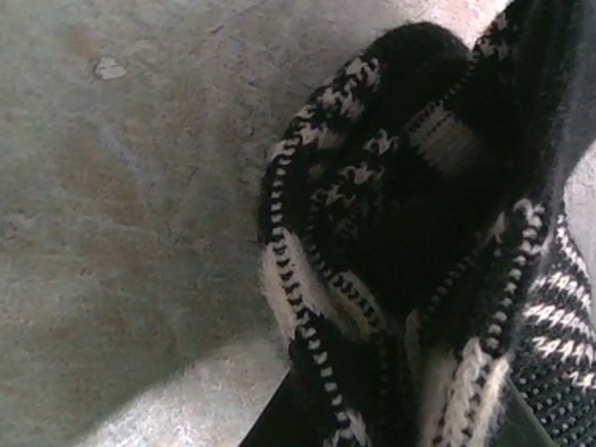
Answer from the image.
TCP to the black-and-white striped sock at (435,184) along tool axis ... 0.8 cm
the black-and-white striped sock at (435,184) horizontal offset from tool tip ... 0.6 cm right
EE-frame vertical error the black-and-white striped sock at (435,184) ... 2.5 cm up
